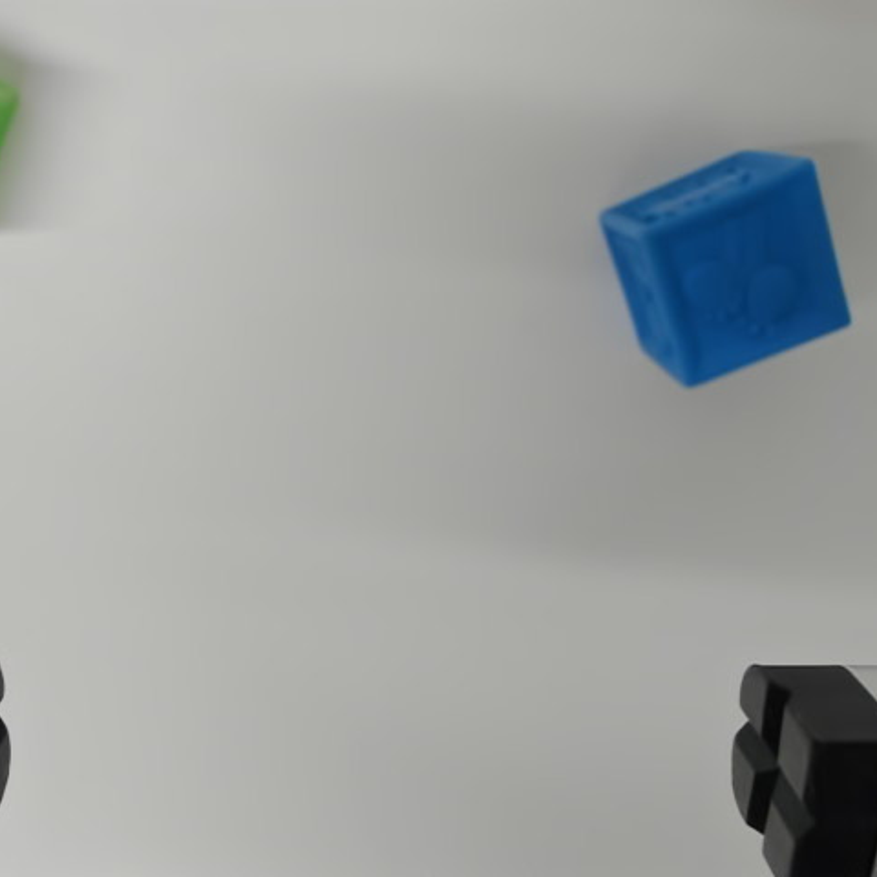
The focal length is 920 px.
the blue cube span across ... 66 mm
